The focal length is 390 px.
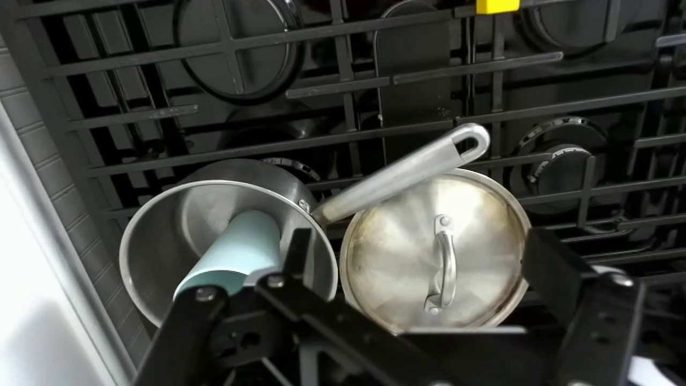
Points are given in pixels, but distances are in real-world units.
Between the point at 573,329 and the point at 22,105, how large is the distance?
21.53 inches

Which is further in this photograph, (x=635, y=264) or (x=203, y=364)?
(x=635, y=264)

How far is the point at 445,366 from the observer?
0.081 metres

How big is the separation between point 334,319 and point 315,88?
32.3cm

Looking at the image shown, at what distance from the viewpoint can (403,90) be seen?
1.270ft

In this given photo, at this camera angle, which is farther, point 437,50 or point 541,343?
point 437,50

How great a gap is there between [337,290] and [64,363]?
367 millimetres

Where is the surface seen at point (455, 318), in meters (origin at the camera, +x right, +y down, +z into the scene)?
(0.113, 0.127, 0.403)

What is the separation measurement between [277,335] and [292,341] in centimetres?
1.4

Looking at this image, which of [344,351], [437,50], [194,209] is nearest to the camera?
[344,351]

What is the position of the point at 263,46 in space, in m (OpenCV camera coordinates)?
(-0.075, -0.137, 0.364)

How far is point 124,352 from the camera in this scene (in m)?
0.580

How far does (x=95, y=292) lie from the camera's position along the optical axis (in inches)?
20.94

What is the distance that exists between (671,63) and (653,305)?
1.278 ft

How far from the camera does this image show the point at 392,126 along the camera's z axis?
0.400 metres

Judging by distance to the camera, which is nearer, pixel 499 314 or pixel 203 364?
pixel 203 364

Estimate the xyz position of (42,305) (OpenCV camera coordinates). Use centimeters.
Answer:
(-35.7, 13.1, 46.5)

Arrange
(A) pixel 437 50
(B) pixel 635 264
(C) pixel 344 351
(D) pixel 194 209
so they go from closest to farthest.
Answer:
(C) pixel 344 351 → (A) pixel 437 50 → (D) pixel 194 209 → (B) pixel 635 264

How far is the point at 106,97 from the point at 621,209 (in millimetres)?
580

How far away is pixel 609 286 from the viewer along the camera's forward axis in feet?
0.364

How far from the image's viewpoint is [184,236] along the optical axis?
1.416 ft

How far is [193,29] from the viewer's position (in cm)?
36.4

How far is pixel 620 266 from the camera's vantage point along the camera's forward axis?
48.3 centimetres
